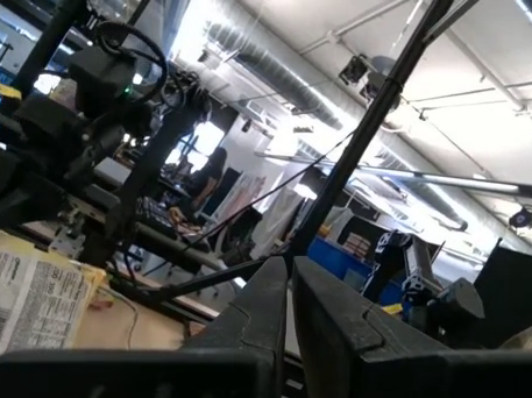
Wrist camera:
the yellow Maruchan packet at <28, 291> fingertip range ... 12.8 in
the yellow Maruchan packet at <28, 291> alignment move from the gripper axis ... left 8.7 in; down 5.1 in
